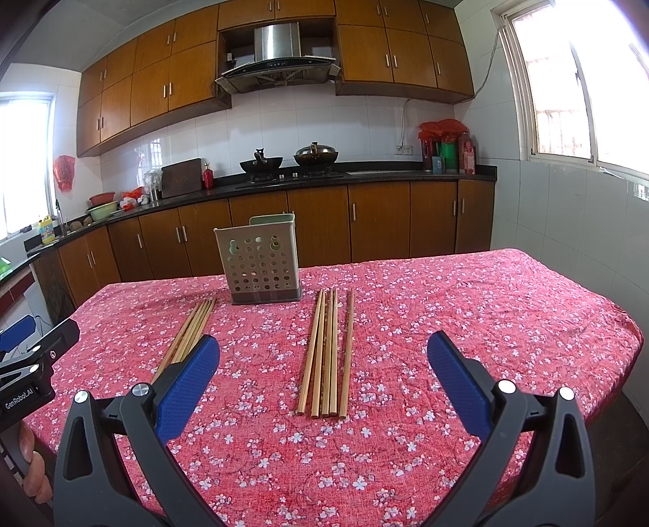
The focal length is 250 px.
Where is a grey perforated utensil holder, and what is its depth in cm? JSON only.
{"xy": [260, 251], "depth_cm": 39.7}
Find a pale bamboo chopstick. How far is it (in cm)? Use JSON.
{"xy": [316, 315], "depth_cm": 37.9}
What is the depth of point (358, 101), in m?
1.786
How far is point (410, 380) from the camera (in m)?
0.246
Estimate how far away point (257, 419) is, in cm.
21.2
